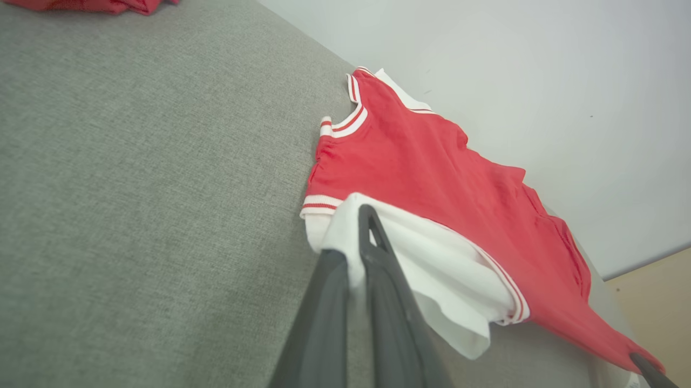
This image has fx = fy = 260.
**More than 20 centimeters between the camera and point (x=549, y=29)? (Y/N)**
Y

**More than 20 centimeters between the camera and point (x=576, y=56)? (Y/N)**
Y

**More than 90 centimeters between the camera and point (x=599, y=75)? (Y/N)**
N

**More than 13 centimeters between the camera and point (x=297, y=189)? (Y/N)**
Y

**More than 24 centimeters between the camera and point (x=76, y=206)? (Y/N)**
N

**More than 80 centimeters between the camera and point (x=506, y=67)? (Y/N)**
N

